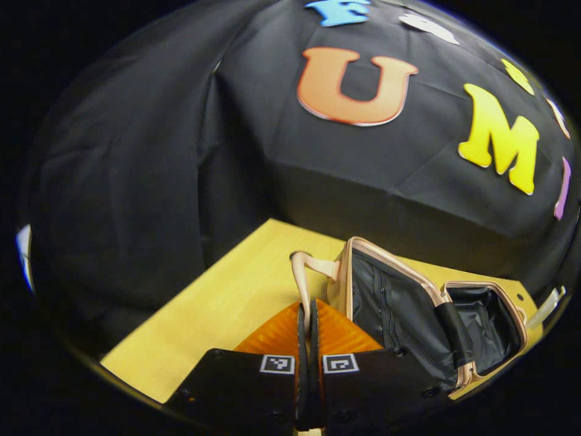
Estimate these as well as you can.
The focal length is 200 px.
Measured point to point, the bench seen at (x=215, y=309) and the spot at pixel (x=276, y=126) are 43 cm apart.
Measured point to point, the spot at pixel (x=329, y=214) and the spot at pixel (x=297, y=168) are 15 cm apart.
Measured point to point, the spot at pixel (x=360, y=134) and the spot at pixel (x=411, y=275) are 34 cm apart.
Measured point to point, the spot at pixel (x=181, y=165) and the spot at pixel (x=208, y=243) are 29 cm apart.
